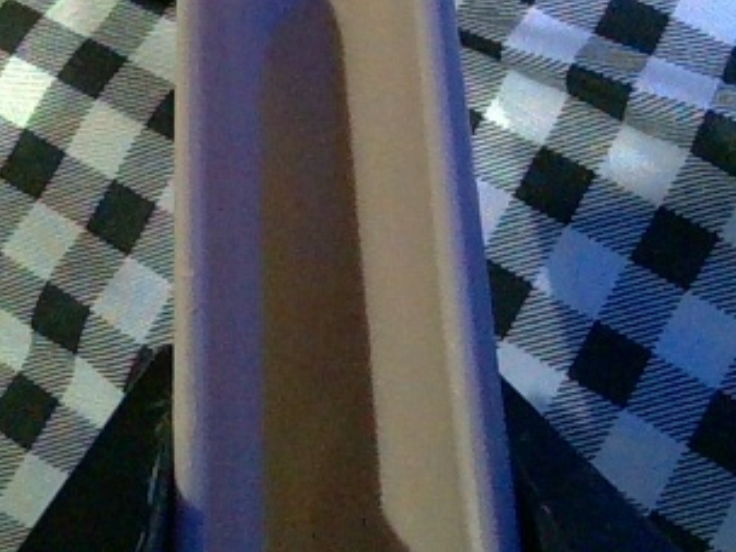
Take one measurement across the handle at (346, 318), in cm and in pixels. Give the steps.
Physical size ≈ 2.7 cm
Edges: (177, 318), (487, 318)
Size in pixels = 487 - 177 = 310 px
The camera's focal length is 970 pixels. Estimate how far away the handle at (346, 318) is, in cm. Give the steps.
Depth = focal length * physical size / size in pixels = 970 * 2.7 / 310 = 8.4 cm
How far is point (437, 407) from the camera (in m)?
0.08
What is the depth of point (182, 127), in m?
0.09
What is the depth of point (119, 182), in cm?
17.0
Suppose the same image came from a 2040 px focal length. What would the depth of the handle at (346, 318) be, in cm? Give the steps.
Depth = focal length * physical size / size in pixels = 2040 * 2.7 / 310 = 17.8 cm
